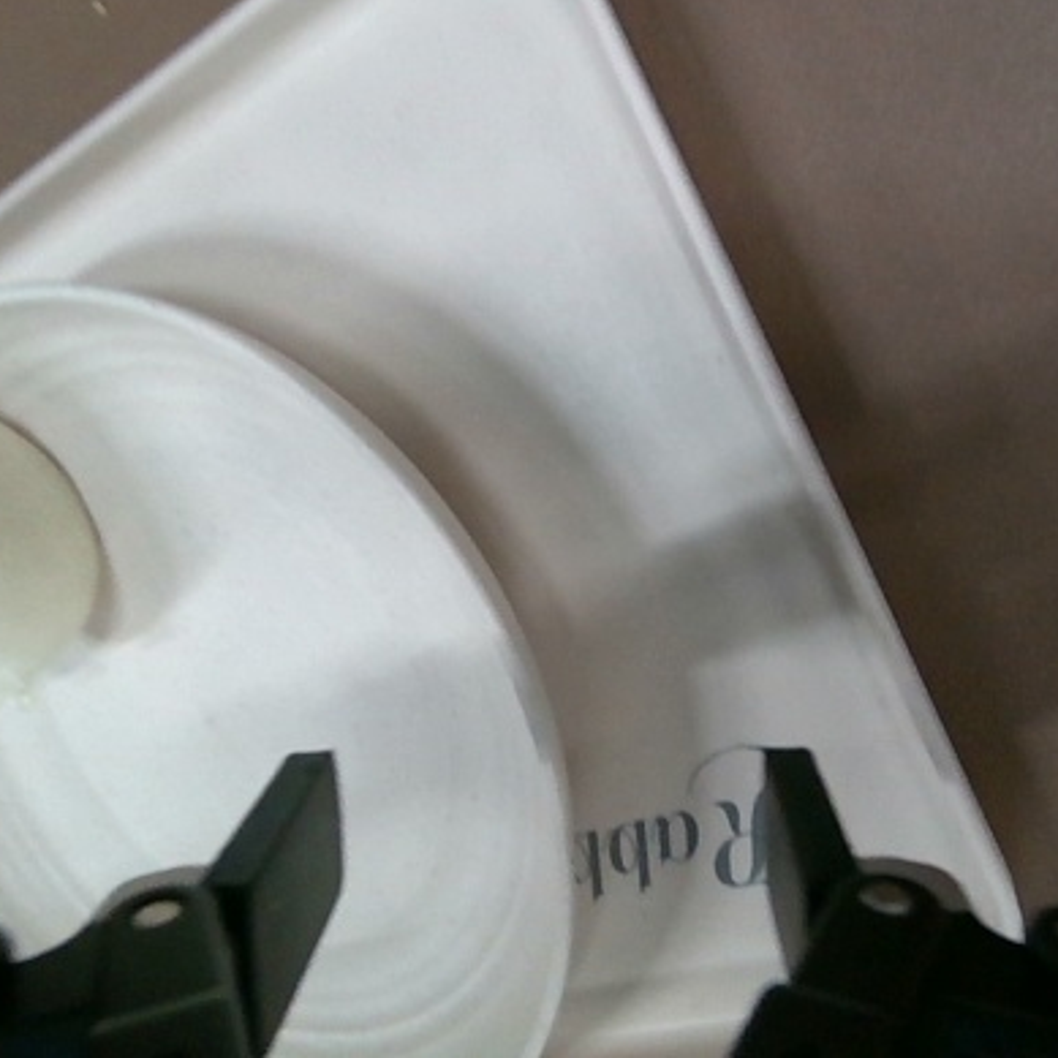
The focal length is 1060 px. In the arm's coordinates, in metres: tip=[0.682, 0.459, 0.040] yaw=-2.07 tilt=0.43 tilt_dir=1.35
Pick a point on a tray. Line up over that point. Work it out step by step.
Tray: at (403, 172)
Where the gripper would land: (640, 685)
Error right in the image ≈ -0.045 m
Error up in the image ≈ 0.094 m
Image right, in the arm's axes = (cos(yaw), sin(yaw)) = (cos(-2.07), sin(-2.07)) = (-0.479, -0.878)
Image up, in the arm's axes = (-sin(yaw), cos(yaw)) = (0.878, -0.479)
Move = error right × image right + error up × image up = -0.045 × (-0.479, -0.878) + 0.094 × (0.878, -0.479) = (0.104, -0.006) m
Target = tip + move = (0.682, 0.459) + (0.104, -0.006) = (0.786, 0.453) m
Distance to move = √(0.104² + (-0.006)²) = 0.104 m
Lined up already (within 0.02 m)? 0.104 ≥ 0.02, so no
